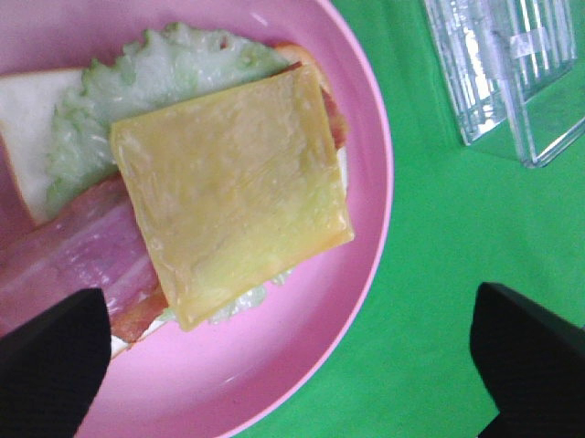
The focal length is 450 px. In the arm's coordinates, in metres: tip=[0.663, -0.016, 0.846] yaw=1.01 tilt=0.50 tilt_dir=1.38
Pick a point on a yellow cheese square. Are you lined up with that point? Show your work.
Yellow cheese square: pixel (233, 192)
Going straight down, the gripper lands at: (201, 241)
Error right in the image ≈ 0.015 m
Error up in the image ≈ 0.020 m
Image right, in the arm's axes = (cos(yaw), sin(yaw)) = (cos(1.01), sin(1.01)) = (0.532, 0.847)
Image up, in the arm's axes = (-sin(yaw), cos(yaw)) = (-0.847, 0.532)
Move = error right · image right + error up · image up = 0.015 · (0.532, 0.847) + 0.020 · (-0.847, 0.532) = (-0.009, 0.023) m
Goal = tip + move = (0.663, -0.016) + (-0.009, 0.023) = (0.654, 0.007) m
Length of the move = √((-0.009)² + 0.023²) = 0.025 m
Lined up (within 0.02 m)? 0.025 ≥ 0.02, so no
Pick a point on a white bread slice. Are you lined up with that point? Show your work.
White bread slice: pixel (23, 119)
Going straight down, the gripper lands at: (201, 241)
Error right in the image ≈ -0.061 m
Error up in the image ≈ 0.049 m
Image right, in the arm's axes = (cos(yaw), sin(yaw)) = (cos(1.01), sin(1.01)) = (0.532, 0.847)
Image up, in the arm's axes = (-sin(yaw), cos(yaw)) = (-0.847, 0.532)
Move = error right · image right + error up · image up = -0.061 · (0.532, 0.847) + 0.049 · (-0.847, 0.532) = (-0.074, -0.026) m
Goal = tip + move = (0.663, -0.016) + (-0.074, -0.026) = (0.589, -0.042) m
Length of the move = √((-0.074)² + (-0.026)²) = 0.078 m
Lined up (within 0.02 m)? 0.078 ≥ 0.02, so no
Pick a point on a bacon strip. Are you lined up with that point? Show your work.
Bacon strip: pixel (83, 251)
Going straight down, the gripper lands at: (201, 241)
Error right in the image ≈ -0.044 m
Error up in the image ≈ 0.000 m
Image right, in the arm's axes = (cos(yaw), sin(yaw)) = (cos(1.01), sin(1.01)) = (0.532, 0.847)
Image up, in the arm's axes = (-sin(yaw), cos(yaw)) = (-0.847, 0.532)
Move = error right · image right + error up · image up = -0.044 · (0.532, 0.847) + 0.000 · (-0.847, 0.532) = (-0.023, -0.037) m
Goal = tip + move = (0.663, -0.016) + (-0.023, -0.037) = (0.640, -0.053) m
Length of the move = √((-0.023)² + (-0.037)²) = 0.044 m
Lined up (within 0.02 m)? 0.044 ≥ 0.02, so no
